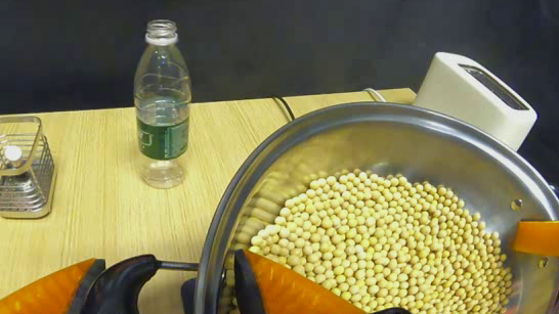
1. What is the depth separation between the spot at pixel (289, 220) and the spot at pixel (248, 39), the farther of the two in cm?
37.4
2. Could you work out the distance between the spot at pixel (81, 49) and the spot at pixel (324, 217) in cm?
52.3
3. the depth at the spot at pixel (204, 304) in cm?
11.0
4. Can you tell how far the spot at pixel (81, 49) is from the camera in cm?
47.2
5. The spot at pixel (330, 200) — depth in cm?
23.1
